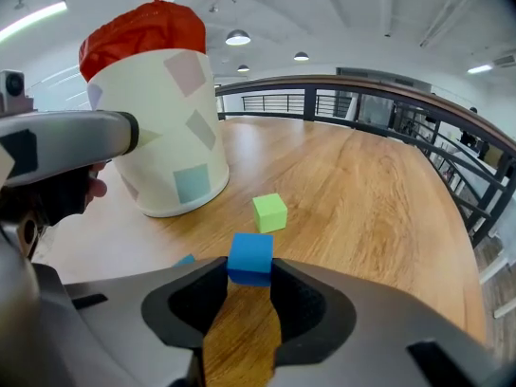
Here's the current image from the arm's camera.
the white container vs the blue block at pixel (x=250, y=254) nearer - the blue block
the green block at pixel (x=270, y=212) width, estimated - 34 mm
